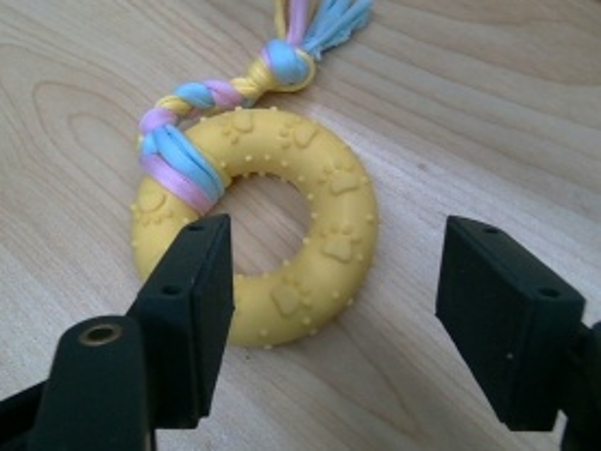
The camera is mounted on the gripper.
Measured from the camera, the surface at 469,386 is 125 mm away.
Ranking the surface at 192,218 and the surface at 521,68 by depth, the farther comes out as the surface at 521,68.
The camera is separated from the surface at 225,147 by 134 mm.
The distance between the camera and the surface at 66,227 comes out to 152 mm.
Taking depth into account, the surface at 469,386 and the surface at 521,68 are 101 mm apart.
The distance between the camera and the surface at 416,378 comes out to 127 mm.
